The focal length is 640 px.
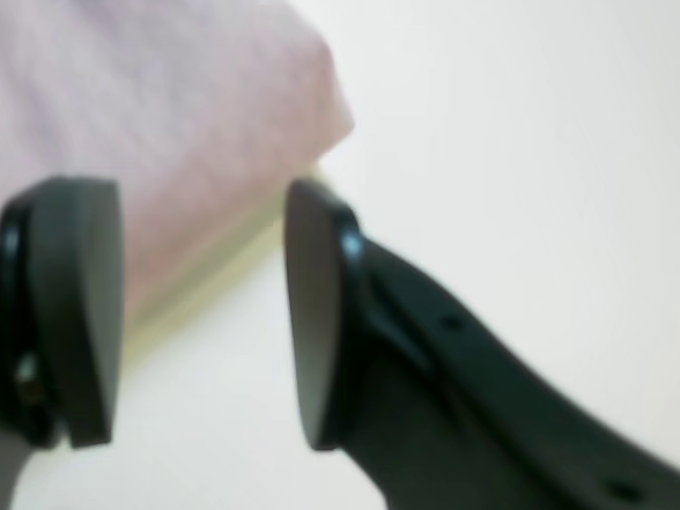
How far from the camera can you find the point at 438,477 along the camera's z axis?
7.6 centimetres

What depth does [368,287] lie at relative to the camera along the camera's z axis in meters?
0.09

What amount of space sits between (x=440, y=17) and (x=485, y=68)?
28 millimetres

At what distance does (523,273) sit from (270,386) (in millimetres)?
115

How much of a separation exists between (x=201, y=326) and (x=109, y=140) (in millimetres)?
70

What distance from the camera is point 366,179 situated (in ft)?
0.83

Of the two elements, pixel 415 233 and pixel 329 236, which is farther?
pixel 415 233

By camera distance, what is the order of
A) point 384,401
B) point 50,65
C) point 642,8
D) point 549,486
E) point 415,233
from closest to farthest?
point 549,486
point 384,401
point 50,65
point 415,233
point 642,8

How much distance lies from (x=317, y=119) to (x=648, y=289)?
0.544ft

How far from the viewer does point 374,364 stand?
0.09 m

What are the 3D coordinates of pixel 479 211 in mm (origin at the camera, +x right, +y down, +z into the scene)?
(53, -17, 270)

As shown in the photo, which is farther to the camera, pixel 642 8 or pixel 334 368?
pixel 642 8

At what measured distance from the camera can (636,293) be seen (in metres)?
0.29

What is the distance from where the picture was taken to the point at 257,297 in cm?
22.4

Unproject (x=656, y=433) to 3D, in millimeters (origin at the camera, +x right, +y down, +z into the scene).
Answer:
(122, 71, 282)

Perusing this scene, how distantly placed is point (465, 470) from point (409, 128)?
0.680 ft

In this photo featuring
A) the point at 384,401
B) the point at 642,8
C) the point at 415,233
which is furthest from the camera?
the point at 642,8

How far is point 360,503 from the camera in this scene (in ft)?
0.74

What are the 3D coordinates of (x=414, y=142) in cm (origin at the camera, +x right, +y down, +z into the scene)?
(2.7, -4.4, 26.4)

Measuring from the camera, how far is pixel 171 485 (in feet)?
0.65

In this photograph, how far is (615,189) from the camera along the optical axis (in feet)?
0.99

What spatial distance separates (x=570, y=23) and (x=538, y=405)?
27.7 centimetres

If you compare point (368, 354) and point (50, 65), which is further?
point (50, 65)
